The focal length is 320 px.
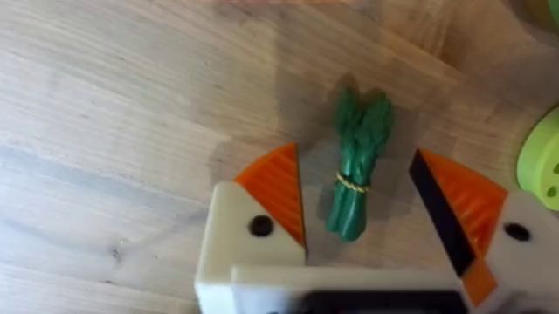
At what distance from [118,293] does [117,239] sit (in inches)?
1.81

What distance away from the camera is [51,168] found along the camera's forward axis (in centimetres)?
18.4

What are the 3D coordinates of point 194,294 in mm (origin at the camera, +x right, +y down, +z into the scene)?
(-61, 99, 234)

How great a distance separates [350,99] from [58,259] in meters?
0.211

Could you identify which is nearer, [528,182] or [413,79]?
[413,79]

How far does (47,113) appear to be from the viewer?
0.566ft

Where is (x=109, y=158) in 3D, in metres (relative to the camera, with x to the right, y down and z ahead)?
(-0.098, -0.001, 0.187)

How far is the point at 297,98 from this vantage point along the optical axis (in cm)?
18.9

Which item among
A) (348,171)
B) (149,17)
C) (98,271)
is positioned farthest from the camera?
(98,271)

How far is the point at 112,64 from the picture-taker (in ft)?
0.552

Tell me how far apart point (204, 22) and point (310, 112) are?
77 mm

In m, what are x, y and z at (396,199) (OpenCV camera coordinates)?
(0.085, 0.028, 0.227)

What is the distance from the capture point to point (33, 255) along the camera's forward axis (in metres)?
0.204

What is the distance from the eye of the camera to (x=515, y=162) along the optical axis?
22.9 centimetres

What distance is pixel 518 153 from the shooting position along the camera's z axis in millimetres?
227

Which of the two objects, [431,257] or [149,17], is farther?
[431,257]

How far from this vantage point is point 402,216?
9.20 inches

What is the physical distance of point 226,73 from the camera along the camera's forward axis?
178 mm

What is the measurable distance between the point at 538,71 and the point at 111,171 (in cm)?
27.6

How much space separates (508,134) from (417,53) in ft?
0.311

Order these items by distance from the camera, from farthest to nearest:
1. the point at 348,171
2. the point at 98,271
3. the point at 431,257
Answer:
1. the point at 431,257
2. the point at 98,271
3. the point at 348,171

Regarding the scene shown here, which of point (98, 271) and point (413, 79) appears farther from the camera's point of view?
point (98, 271)

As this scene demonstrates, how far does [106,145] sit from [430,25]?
19.9 cm
